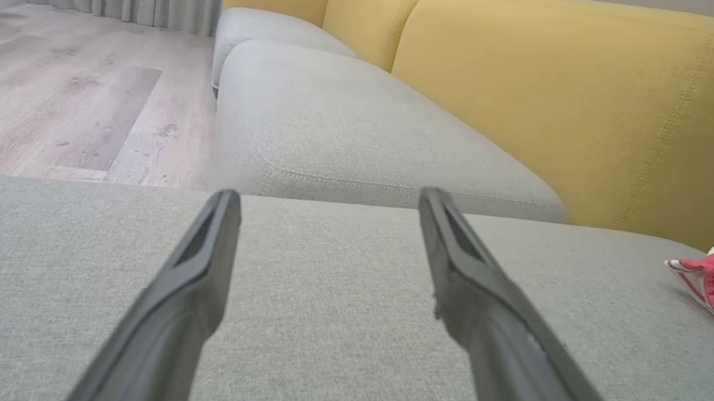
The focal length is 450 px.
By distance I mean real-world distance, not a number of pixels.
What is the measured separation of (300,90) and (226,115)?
0.604ft

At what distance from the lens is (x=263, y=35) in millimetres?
1673

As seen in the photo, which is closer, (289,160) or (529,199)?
(289,160)

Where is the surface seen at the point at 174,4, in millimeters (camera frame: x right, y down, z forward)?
(-1360, -1468, 3183)

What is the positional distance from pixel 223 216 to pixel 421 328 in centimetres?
22.9

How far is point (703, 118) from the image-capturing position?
0.693 metres

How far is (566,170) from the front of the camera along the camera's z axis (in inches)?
33.45

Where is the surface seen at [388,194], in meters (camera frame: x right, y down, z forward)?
(0.044, -0.009, 0.643)

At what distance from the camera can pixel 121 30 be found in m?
2.787

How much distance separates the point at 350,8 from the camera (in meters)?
2.166

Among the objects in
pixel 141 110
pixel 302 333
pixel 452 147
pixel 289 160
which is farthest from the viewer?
pixel 141 110

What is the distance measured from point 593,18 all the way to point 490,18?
1.050 feet

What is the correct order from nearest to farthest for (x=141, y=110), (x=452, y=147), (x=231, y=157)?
(x=231, y=157) → (x=452, y=147) → (x=141, y=110)

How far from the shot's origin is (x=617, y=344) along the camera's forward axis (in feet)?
1.106

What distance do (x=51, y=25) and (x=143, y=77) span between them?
1.081 meters

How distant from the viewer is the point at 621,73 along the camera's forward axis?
2.521 ft

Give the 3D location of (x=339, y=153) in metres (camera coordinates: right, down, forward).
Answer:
(-0.026, -0.070, 0.659)

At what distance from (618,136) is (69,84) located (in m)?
1.788

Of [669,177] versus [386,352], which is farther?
[669,177]

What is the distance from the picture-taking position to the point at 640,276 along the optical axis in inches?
18.44

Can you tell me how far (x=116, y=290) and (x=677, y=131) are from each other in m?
0.786

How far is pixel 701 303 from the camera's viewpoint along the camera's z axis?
0.443 meters

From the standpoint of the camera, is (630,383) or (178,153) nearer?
(630,383)
